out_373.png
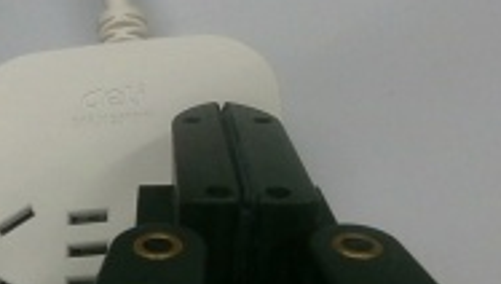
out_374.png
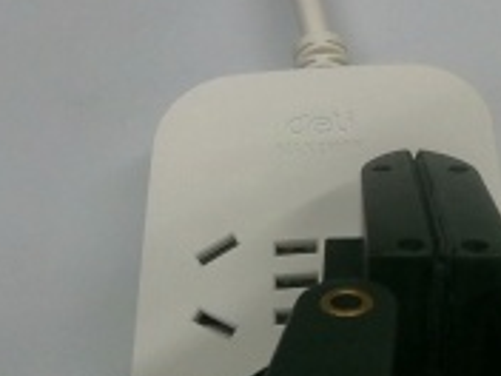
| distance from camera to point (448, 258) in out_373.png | 139 millimetres |
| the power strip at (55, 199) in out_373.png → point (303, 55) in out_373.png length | 86 millimetres |
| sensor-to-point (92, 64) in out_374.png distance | 192 millimetres |
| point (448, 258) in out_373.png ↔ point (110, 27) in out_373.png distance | 100 millimetres |
